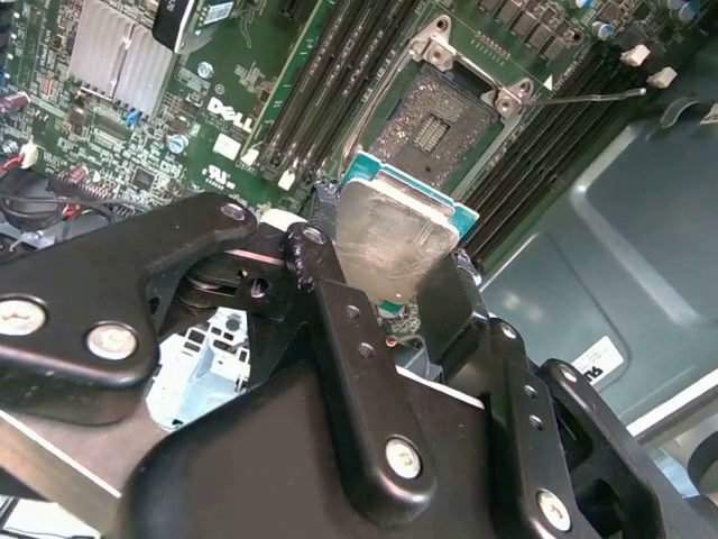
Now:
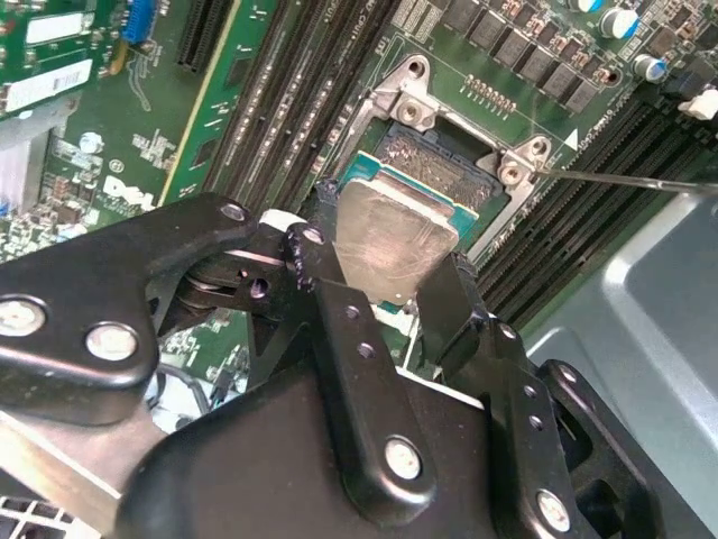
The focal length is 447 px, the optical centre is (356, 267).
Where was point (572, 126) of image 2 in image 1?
[548, 72]
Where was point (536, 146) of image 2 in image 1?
[523, 86]
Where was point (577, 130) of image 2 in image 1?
[552, 76]
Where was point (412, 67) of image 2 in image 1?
[439, 24]
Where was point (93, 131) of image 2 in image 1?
[207, 62]
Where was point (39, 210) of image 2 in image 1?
[156, 123]
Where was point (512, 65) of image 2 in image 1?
[508, 24]
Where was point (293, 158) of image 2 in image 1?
[349, 88]
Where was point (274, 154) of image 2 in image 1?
[337, 83]
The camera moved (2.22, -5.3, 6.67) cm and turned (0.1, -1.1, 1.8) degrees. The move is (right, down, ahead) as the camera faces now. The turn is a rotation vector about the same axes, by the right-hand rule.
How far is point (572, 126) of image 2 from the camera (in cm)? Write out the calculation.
In image 1: (548, 72)
Lens distortion: small
With the camera's turn undone = (548, 72) rotated by (-0.1, 1.1, -1.8) degrees = (552, 65)
Disparity in y = 65 - 126 = -61 px
Pixels from centre = 65 - 267 = -202 px
Depth = (focal length × move down - pixels from centre × move ahead) / disparity = (447 × (-5.3) - (-202) × 6.67) / (-61) = (-2369.1 - (-1347.34)) / (-61) = -1021.76 / (-61) = 16.8 cm
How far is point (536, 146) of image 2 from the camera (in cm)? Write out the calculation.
In image 1: (523, 86)
Lens distortion: small
With the camera's turn undone = (523, 86) rotated by (-0.1, 1.1, -1.8) degrees = (527, 80)
Disparity in y = 80 - 146 = -66 px
Pixels from centre = 80 - 267 = -187 px
Depth = (focal length × move down - pixels from centre × move ahead) / disparity = (447 × (-5.3) - (-187) × 6.67) / (-66) = (-2369.1 - (-1247.29)) / (-66) = -1121.81 / (-66) = 17.0 cm
